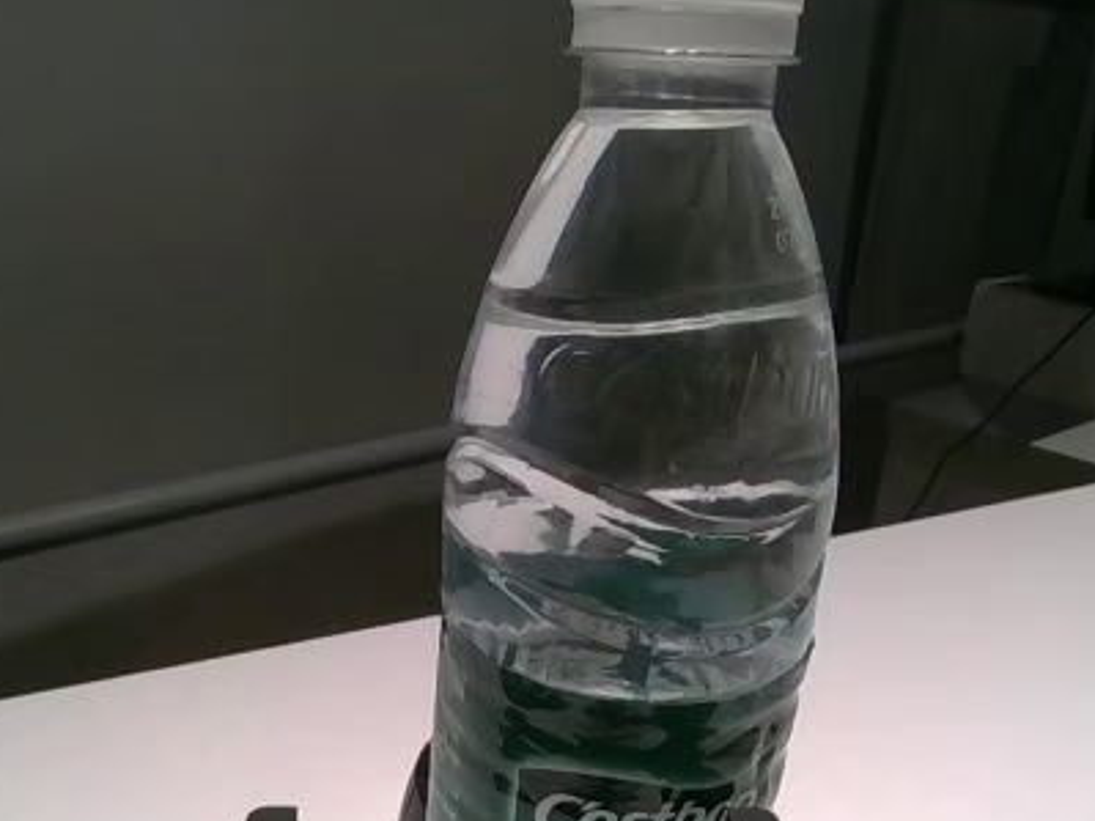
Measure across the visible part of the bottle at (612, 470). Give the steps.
Actual size ≈ 5.8 cm
Edge pixels: (450, 450), (834, 499)
Size in the image = √((834 − 450)² + (499 − 450)²) = 387 px
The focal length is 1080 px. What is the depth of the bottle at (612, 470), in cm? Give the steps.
Depth = focal length × actual size ÷ size in the image = 1080 × 5.8 ÷ 387 = 16.2 cm
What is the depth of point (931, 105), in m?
1.21
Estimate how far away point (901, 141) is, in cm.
121.2
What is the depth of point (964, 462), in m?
0.98
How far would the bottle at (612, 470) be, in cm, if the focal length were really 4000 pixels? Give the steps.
Depth = focal length × actual size ÷ size in the image = 4000 × 5.8 ÷ 387 = 59.9 cm
